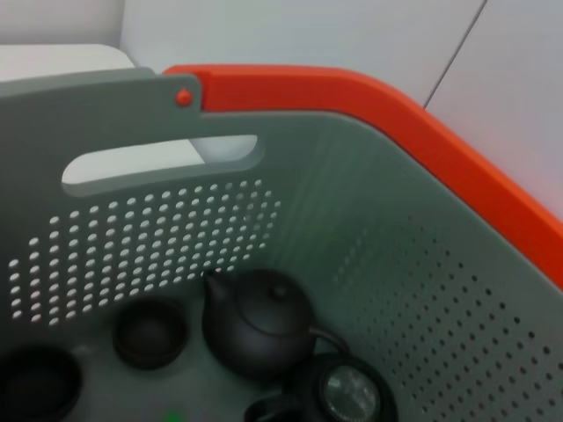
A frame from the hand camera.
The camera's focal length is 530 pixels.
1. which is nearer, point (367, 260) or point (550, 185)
Point (550, 185) is closer.
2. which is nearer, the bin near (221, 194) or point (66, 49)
The bin near (221, 194) is closer.
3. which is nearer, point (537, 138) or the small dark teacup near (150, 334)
Point (537, 138) is closer.
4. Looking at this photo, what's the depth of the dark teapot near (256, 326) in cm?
It's roughly 33.6 centimeters from the lens.
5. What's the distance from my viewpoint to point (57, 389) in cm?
Depth: 31.2 centimeters.
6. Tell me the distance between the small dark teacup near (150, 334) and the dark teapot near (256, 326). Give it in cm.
I get 6.7 centimeters.
